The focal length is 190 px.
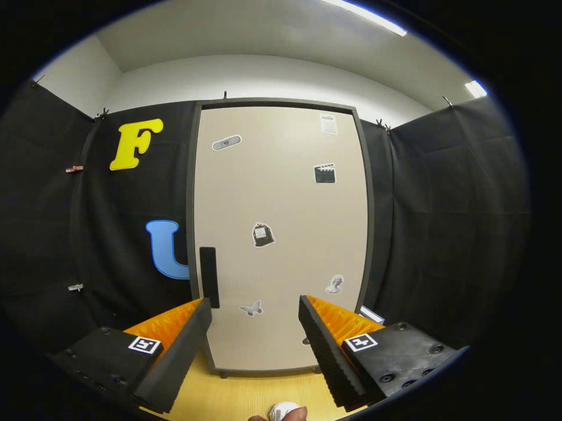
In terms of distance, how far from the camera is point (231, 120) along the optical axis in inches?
14.73

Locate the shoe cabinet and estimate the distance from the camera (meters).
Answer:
(280, 233), 0.370 meters

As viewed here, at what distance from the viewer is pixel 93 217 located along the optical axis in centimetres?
58.4

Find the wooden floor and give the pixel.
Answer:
(239, 394)

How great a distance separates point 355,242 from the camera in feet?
1.25

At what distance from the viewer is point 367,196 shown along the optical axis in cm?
38.7

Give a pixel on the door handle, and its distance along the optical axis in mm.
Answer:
(208, 276), 349 mm

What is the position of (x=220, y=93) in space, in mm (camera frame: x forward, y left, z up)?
(881, 316, 794)

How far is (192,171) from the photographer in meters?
0.36

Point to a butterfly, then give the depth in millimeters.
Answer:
(250, 310), 355 millimeters

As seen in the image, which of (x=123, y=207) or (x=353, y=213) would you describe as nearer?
(x=353, y=213)

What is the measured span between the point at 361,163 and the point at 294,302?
374mm

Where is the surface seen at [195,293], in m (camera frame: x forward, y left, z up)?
(0.344, 0.178, -0.205)

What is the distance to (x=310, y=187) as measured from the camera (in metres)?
0.38

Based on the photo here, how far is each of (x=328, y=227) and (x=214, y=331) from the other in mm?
374

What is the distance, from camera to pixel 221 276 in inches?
13.88

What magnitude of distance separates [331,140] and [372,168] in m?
0.80

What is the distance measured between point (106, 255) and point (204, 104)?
2.832 feet

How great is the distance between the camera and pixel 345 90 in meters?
1.10

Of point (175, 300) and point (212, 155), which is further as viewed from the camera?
point (175, 300)
